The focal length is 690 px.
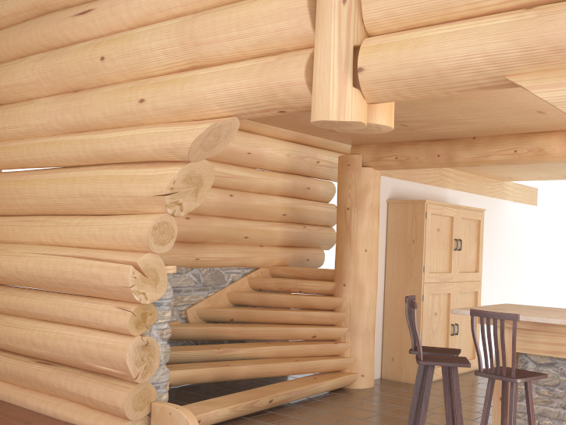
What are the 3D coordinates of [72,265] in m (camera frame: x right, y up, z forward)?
(-1.98, -0.50, 6.59)

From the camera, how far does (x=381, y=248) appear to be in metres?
9.22

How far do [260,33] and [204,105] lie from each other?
0.77 metres

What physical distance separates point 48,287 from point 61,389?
40.2 inches

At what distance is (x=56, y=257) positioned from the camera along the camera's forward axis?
681cm

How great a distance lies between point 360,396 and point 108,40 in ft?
15.6

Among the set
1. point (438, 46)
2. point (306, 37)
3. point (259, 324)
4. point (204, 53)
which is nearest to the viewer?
point (438, 46)

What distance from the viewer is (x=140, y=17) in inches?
252

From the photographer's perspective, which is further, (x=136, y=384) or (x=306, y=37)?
(x=136, y=384)

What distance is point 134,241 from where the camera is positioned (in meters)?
6.26

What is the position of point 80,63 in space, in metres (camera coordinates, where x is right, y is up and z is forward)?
(-1.93, 1.42, 6.80)

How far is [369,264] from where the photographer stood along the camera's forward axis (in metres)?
8.65

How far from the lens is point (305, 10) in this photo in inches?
197

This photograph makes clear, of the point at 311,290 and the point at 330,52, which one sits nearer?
the point at 330,52

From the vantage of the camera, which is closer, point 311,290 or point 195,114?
point 195,114

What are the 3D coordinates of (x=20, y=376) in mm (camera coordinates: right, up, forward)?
(-2711, -1694, 7214)

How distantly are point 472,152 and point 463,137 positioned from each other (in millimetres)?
242

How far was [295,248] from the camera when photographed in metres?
9.81

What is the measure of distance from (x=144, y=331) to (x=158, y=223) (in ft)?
3.24

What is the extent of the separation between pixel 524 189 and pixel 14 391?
381 inches

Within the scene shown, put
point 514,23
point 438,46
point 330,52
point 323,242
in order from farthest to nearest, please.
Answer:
point 323,242
point 330,52
point 438,46
point 514,23

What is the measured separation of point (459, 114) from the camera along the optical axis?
6.51m

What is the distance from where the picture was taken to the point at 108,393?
6240 millimetres
